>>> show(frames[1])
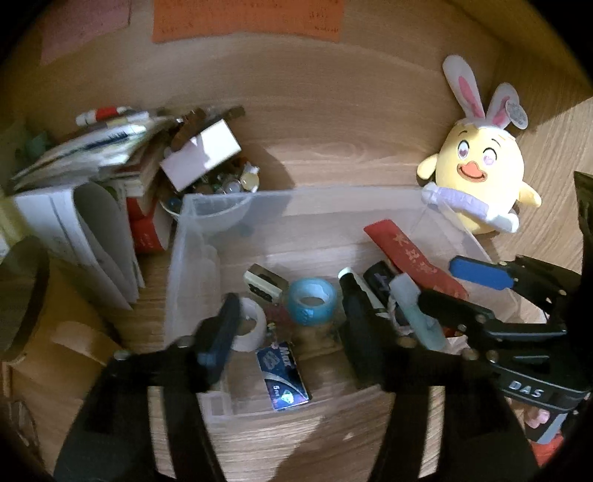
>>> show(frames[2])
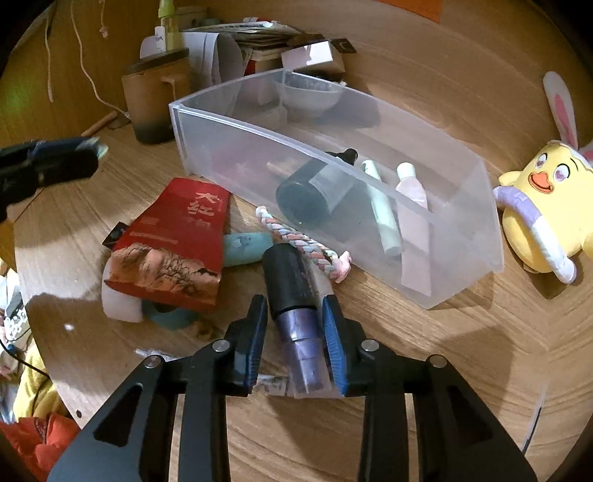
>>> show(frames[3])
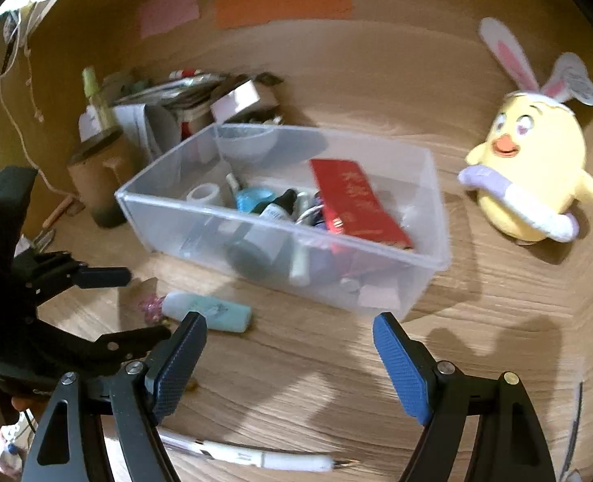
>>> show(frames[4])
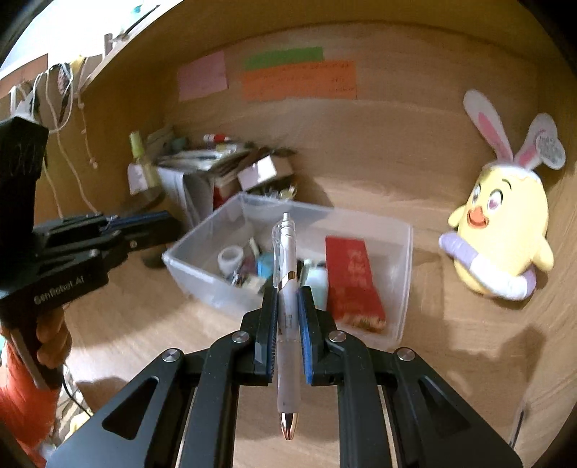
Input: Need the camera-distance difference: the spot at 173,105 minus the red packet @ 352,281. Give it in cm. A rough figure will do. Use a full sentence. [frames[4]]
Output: The depth gap between the red packet @ 352,281 and the farther spot at 173,105 is 19 centimeters.
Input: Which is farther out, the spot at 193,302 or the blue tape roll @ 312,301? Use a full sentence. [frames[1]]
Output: Seen from the camera, of the spot at 193,302 and the blue tape roll @ 312,301 the further one is the blue tape roll @ 312,301.
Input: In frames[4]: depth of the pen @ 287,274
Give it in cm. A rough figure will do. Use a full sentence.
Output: The distance between the lens and the pen @ 287,274 is 13 centimeters.
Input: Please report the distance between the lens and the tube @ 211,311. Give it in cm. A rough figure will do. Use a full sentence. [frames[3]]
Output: The distance from the camera to the tube @ 211,311 is 17 centimeters.
